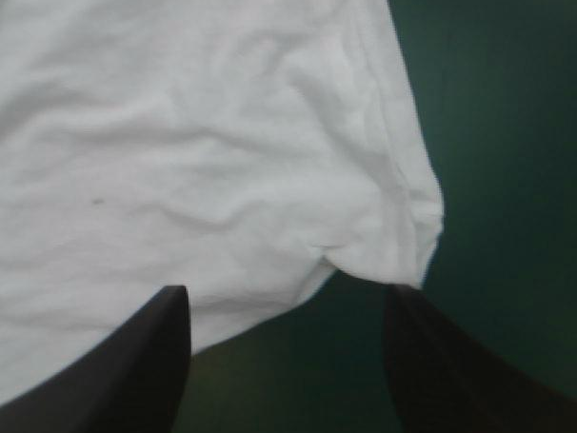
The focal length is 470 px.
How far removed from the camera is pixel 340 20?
0.23m

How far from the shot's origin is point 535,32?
0.757 ft

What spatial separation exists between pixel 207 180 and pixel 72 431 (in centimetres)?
19.2

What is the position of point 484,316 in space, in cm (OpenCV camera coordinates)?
(10.3, 5.3, 25.4)

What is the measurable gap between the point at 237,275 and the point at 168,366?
0.501ft

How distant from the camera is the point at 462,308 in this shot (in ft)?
0.83

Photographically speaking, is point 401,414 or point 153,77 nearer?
point 401,414

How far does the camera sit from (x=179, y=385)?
0.11 metres

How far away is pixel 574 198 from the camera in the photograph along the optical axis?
0.24 meters

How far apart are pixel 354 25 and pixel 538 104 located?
0.328ft

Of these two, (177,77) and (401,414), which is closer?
(401,414)

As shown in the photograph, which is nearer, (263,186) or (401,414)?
(401,414)

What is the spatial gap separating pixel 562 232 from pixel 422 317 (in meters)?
0.18

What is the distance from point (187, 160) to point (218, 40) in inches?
2.52

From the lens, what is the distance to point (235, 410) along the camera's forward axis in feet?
0.87

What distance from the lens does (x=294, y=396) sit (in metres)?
0.26

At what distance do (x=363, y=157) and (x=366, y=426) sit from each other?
0.15 meters

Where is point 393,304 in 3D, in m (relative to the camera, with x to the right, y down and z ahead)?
(0.024, 0.020, 0.109)

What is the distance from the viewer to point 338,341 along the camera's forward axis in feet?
0.84

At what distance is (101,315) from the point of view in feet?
0.85

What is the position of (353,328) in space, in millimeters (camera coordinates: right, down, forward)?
(35, 60, 255)
